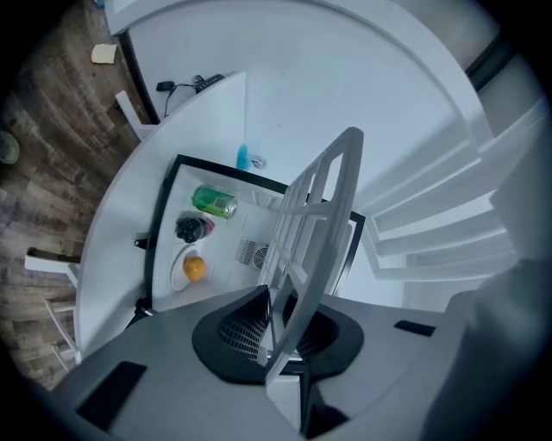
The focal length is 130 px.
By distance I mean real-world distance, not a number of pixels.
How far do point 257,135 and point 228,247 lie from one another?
57.4 cm

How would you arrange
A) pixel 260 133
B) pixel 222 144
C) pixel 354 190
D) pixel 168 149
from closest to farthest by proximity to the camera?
pixel 354 190 < pixel 168 149 < pixel 222 144 < pixel 260 133

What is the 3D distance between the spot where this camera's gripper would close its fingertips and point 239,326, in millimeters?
54

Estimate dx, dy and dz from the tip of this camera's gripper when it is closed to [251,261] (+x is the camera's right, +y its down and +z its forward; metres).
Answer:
(-0.094, 0.091, 0.338)

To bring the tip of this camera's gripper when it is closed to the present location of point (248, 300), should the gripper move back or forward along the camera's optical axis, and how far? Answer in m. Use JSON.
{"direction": "back", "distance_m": 0.031}

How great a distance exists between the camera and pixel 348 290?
764 mm

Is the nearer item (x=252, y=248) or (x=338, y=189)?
(x=338, y=189)

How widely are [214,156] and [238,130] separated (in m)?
0.211

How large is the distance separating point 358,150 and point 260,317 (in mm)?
132

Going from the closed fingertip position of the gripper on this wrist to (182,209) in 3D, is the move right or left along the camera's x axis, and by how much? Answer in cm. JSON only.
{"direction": "left", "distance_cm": 23.3}

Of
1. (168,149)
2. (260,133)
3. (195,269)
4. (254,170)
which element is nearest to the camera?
(168,149)

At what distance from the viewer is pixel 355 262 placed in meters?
0.806

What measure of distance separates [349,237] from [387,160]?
574 millimetres

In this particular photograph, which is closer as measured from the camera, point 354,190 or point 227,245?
point 354,190

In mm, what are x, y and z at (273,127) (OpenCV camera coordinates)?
(-8, -448, 544)

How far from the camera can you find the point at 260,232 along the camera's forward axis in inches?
17.86

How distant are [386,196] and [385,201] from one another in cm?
5.2

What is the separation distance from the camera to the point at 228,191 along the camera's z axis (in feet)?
0.994

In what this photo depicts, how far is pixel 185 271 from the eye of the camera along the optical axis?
0.322 m

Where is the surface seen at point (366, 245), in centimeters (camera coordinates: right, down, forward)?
(68.8, 18.7, 85.4)

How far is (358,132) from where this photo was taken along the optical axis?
0.052 m

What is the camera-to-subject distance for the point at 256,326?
8.6 cm

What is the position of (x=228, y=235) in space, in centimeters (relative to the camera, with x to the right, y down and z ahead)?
(-16.4, 5.1, 44.2)

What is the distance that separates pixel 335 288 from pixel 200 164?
39.9 cm

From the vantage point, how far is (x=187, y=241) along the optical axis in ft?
0.870

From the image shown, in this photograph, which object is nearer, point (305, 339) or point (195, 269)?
point (305, 339)

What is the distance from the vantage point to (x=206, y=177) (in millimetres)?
259
